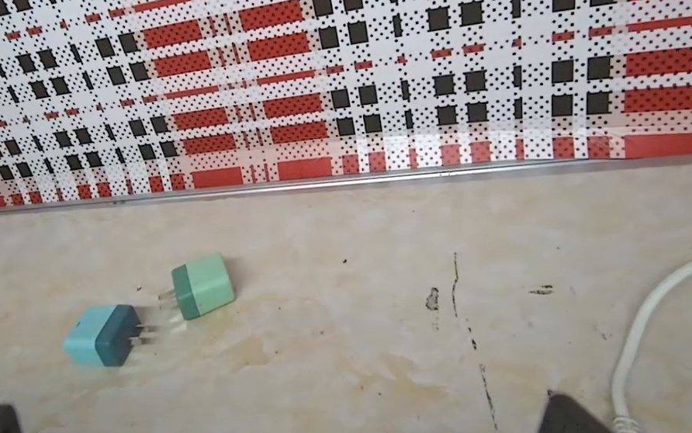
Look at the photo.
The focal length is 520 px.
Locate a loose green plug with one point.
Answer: column 203, row 287
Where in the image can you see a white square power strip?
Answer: Not visible
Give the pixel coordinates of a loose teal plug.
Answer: column 96, row 336
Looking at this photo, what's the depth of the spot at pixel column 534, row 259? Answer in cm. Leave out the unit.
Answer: 43.2
